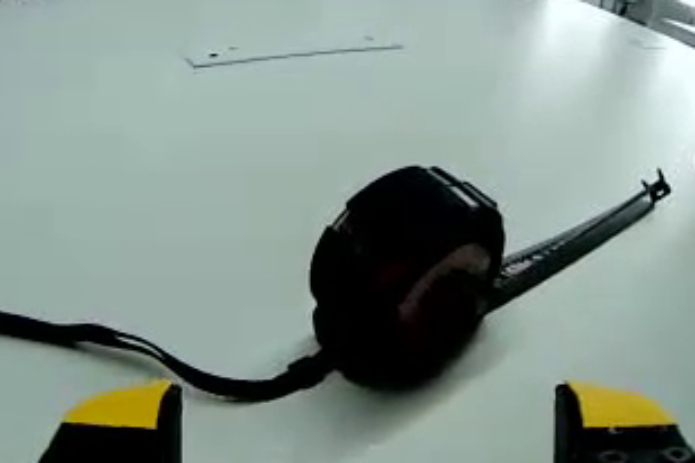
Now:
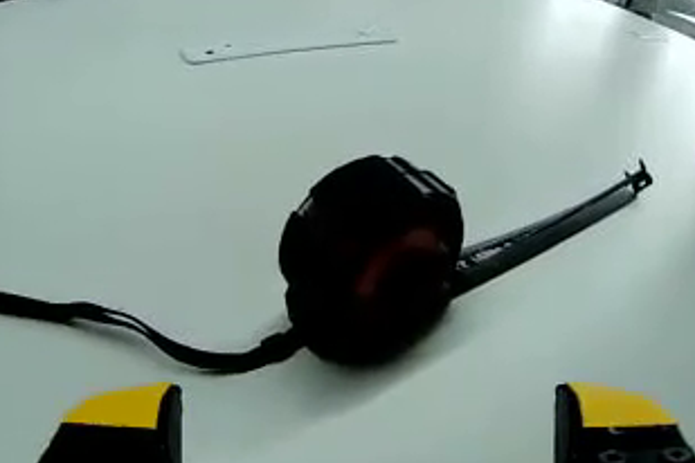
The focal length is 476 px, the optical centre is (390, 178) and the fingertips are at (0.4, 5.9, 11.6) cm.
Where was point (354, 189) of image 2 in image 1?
[394, 202]
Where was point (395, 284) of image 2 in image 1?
[434, 303]
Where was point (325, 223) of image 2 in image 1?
[363, 238]
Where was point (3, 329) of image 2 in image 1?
[1, 350]
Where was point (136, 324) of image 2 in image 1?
[149, 349]
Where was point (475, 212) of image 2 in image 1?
[510, 225]
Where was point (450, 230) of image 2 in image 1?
[493, 244]
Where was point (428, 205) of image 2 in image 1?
[475, 219]
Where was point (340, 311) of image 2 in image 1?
[375, 332]
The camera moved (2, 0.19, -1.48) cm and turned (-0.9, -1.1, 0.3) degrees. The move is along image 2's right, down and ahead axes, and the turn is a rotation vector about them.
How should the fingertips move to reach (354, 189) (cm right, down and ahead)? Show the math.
Match in image 1: (394, 202)
Lens distortion: small
With the camera's turn undone = (394, 202) rotated by (0.9, 1.1, -0.3) degrees = (403, 194)
Parallax in x = 403 - 354 = 49 px
Pixels from centre = 403 - 390 = 13 px
Depth = (focal length * move right - pixels from centre * move ahead) / parallax = (476 * 2 - 13 * (-1.48)) / 49 = (952 - (-19.24)) / 49 = 971.24 / 49 = 19.8 cm
Right of the camera = (x - centre x) * depth / focal length = (354 - 390) * 19.8 / 476 = -1.5 cm
Down from the camera = (y - centre y) * depth / focal length = (189 - 178) * 19.8 / 476 = 0.5 cm
From the fingertips = (right, down, depth) - fingertips = (-1.5, 0.5, 19.8) - (0.4, 5.9, 11.6) = (-1.9, -5.4, 8.2) cm
Would the fingertips close on that exact spot? no
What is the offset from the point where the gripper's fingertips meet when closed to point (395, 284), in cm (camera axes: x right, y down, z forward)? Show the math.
Match in image 1: (434, 303)
Lens distortion: small
With the camera's turn undone = (434, 303) rotated by (0.9, 1.1, -0.3) degrees = (444, 295)
Parallax in x = 444 - 395 = 49 px
Pixels from centre = 444 - 390 = 54 px
Depth = (focal length * move right - pixels from centre * move ahead) / parallax = (476 * 2 - 54 * (-1.48)) / 49 = (952 - (-79.92)) / 49 = 1031.92 / 49 = 21.1 cm
Right of the camera = (x - centre x) * depth / focal length = (395 - 390) * 21.1 / 476 = 0.2 cm
Down from the camera = (y - centre y) * depth / focal length = (284 - 178) * 21.1 / 476 = 4.7 cm
From the fingertips = (right, down, depth) - fingertips = (0.2, 4.7, 21.1) - (0.4, 5.9, 11.6) = (-0.2, -1.2, 9.5) cm
Would the fingertips close on that exact spot? no
